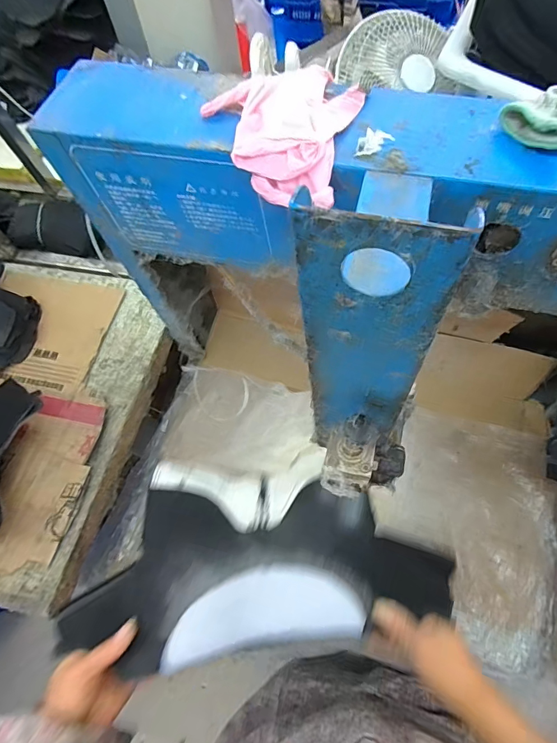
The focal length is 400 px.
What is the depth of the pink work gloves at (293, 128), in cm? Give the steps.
Opposite edges: (200, 109), (362, 109)
Actual span ≈ 14.1 cm
Span in the image = 362 − 200 = 162 px
Depth = focal length × actual span ÷ span in the image = 400 × 14.1 ÷ 162 = 34.8 cm
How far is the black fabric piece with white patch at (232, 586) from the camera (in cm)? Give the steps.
Opposite edges: (56, 616), (451, 616)
Actual span ≈ 40.1 cm
Span in the image = 451 − 56 = 395 px
Depth = focal length × actual span ÷ span in the image = 400 × 40.1 ÷ 395 = 40.6 cm
